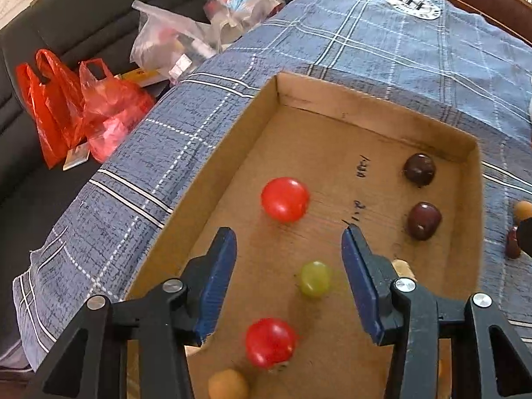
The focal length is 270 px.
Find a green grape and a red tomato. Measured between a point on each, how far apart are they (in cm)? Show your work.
Green grape: at (315, 276), depth ≈ 16.1 cm
Red tomato: at (285, 197), depth ≈ 18.4 cm
Difference across the image ≈ 5.2 cm
Depth difference = 18.4 − 16.1 = 2.3 cm
Total distance = √(difference across the image² + depth difference²) = √(5.2² + 2.3²) = 5.7 cm
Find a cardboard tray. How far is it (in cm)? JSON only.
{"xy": [307, 129], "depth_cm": 25.2}
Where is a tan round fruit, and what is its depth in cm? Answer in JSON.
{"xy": [229, 389], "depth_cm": 11.6}
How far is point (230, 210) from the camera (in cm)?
20.7
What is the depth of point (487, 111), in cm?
27.5
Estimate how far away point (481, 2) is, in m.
0.53
